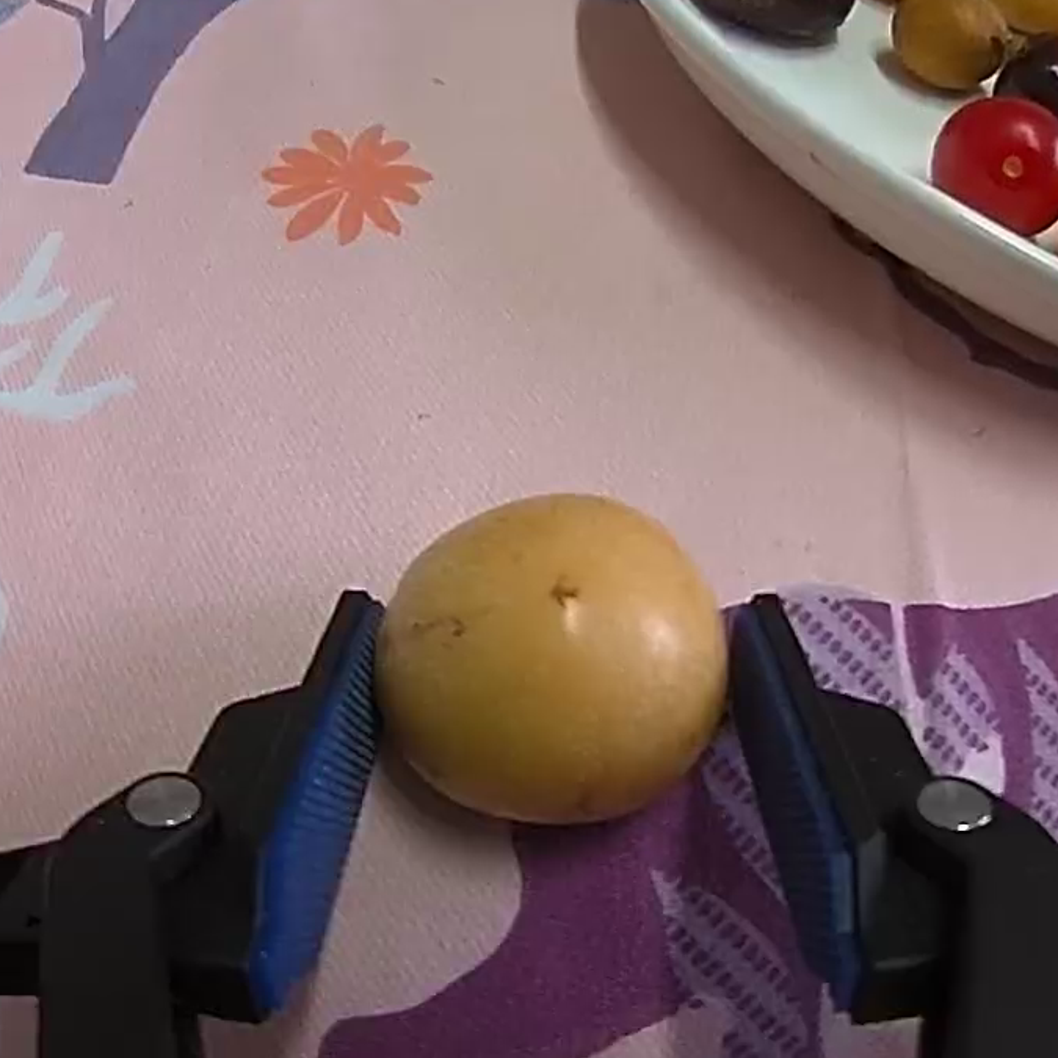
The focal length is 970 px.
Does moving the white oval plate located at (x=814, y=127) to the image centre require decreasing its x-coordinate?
yes
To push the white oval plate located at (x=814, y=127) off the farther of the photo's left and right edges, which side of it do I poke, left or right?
right
